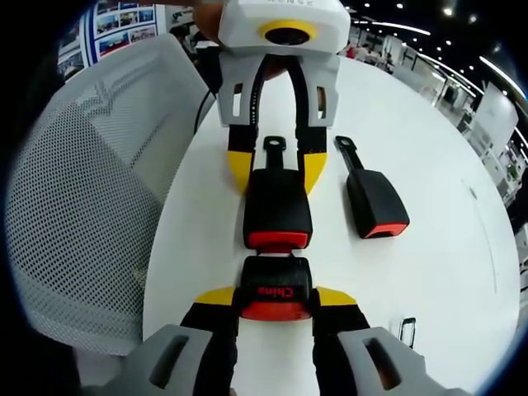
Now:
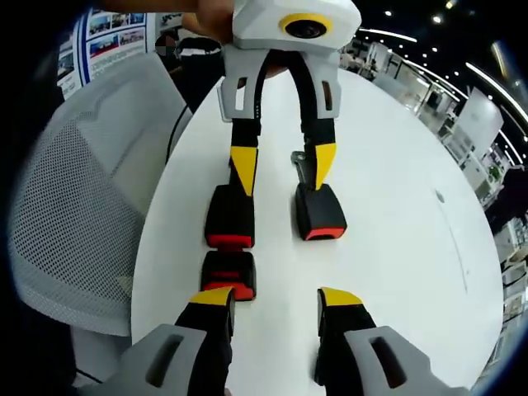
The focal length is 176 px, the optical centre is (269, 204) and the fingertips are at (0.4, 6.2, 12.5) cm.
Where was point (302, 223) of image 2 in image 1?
[360, 220]
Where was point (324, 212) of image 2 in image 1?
[385, 207]
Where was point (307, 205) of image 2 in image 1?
[367, 198]
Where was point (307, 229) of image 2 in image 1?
[368, 226]
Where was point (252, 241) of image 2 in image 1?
[306, 240]
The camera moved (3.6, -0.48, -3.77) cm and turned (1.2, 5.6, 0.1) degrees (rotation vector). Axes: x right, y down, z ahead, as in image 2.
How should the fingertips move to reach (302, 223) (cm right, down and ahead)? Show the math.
Same point in image 1: (360, 220)
Lens distortion: too large to triangulate
Depth: about 19.6 cm
Right of the camera = (x - centre x) * depth / focal length = (302 - 269) * 19.6 / 176 = 3.7 cm
Down from the camera = (y - centre y) * depth / focal length = (223 - 204) * 19.6 / 176 = 2.1 cm
Offset = (right, down, depth) - fingertips = (3.7, 2.1, 19.6) - (0.4, 6.2, 12.5) = (3.3, -4.1, 7.1) cm
If I closed now, would that point be between the fingertips? no
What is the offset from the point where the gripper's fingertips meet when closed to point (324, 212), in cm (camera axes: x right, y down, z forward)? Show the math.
Same point in image 1: (385, 207)
Lens distortion: too large to triangulate
Depth: about 19.1 cm
Right of the camera: about 6.2 cm
Down from the camera: about 0.9 cm
Offset = (right, down, depth) - fingertips = (6.2, 0.9, 19.1) - (0.4, 6.2, 12.5) = (5.8, -5.3, 6.6) cm
If I closed now, would that point be between the fingertips? no
